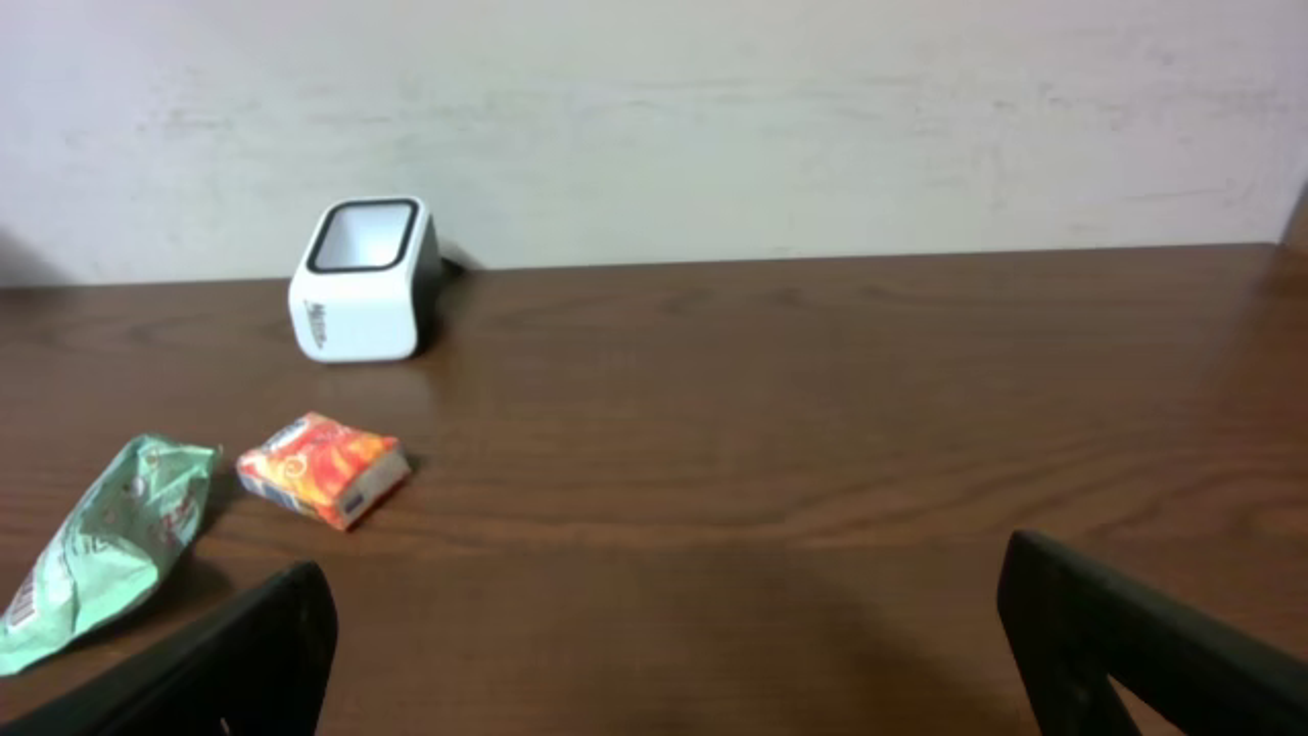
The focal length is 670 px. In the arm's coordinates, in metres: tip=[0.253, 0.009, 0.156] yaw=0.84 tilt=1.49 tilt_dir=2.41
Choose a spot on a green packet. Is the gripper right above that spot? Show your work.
Green packet: at (125, 534)
Going straight down, the gripper lands: below the image
Offset right in the image ≈ -0.236 m
Offset up in the image ≈ 0.151 m
Image right, in the arm's axes = (cos(yaw), sin(yaw)) = (cos(0.84), sin(0.84)) = (0.667, 0.745)
Image up, in the arm's axes = (-sin(yaw), cos(yaw)) = (-0.745, 0.667)
Move = offset right · image right + offset up · image up = -0.236 · (0.667, 0.745) + 0.151 · (-0.745, 0.667) = (-0.270, -0.075) m
New position = tip + move = (0.253, 0.009) + (-0.270, -0.075) = (-0.017, -0.066) m
Distance to move = √((-0.270)² + (-0.075)²) = 0.280 m
Lined up (within 0.02 m)? 0.280 ≥ 0.02, so no
